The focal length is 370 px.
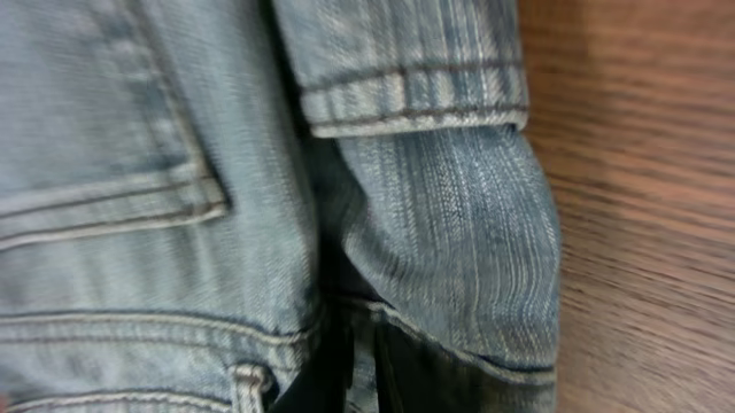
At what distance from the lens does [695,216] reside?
7.9 cm

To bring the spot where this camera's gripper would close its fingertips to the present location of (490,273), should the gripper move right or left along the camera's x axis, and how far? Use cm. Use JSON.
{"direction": "right", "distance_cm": 3.3}

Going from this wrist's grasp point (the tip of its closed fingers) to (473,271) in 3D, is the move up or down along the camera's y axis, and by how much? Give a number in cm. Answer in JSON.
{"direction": "up", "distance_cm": 1.8}

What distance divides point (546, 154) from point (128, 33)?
120 millimetres

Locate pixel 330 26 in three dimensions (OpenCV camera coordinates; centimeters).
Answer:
(-0.8, -4.2, 8.7)

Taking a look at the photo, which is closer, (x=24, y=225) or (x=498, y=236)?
(x=498, y=236)

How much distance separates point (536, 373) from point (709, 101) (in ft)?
0.24

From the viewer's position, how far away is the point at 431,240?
0.10 meters

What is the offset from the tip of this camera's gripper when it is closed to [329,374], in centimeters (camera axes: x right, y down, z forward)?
(-0.6, -0.5, -2.9)

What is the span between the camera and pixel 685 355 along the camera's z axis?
0.09 metres

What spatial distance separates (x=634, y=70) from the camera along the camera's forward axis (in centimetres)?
7.5

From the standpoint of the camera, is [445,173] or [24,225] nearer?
[445,173]

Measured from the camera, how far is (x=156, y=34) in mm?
105

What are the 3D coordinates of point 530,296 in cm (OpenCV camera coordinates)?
(4.3, 2.4, 9.5)

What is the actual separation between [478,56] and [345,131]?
0.04m

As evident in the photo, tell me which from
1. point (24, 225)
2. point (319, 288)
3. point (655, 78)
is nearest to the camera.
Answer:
point (655, 78)

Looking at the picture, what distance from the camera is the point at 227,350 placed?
12.3 cm

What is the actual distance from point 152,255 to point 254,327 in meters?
0.04

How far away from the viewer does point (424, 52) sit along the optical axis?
8.4 cm

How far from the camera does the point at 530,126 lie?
0.279ft

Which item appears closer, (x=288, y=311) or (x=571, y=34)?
(x=571, y=34)

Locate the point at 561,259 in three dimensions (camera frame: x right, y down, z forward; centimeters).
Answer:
(4.9, 1.4, 9.2)

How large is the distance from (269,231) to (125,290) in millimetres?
67

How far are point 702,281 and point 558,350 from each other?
3.6cm

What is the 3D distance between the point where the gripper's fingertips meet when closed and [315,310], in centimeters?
1.9

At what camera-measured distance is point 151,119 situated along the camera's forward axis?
115 mm

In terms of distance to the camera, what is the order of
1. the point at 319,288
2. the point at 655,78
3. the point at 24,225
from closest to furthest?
1. the point at 655,78
2. the point at 319,288
3. the point at 24,225
